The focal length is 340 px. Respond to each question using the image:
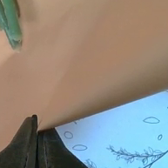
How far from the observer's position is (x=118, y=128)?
0.211m

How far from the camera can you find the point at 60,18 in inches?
7.72

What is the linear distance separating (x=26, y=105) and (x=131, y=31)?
0.293 ft

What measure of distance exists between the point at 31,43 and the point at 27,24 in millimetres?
12

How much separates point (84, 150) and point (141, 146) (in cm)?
4.1

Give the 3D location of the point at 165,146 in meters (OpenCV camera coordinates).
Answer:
(0.046, 0.036, 0.202)

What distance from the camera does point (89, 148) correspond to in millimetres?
228

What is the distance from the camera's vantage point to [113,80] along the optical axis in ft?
0.628

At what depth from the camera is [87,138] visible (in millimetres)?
225

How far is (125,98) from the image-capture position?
197mm

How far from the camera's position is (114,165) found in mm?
224

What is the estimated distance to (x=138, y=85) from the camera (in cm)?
18.8

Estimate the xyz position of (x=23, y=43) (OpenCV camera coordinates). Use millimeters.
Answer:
(-38, -25, 214)

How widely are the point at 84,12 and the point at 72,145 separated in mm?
93

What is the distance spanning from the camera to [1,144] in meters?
0.244

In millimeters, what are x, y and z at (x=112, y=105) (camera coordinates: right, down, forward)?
(16, 13, 202)

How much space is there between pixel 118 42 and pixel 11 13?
0.067 meters
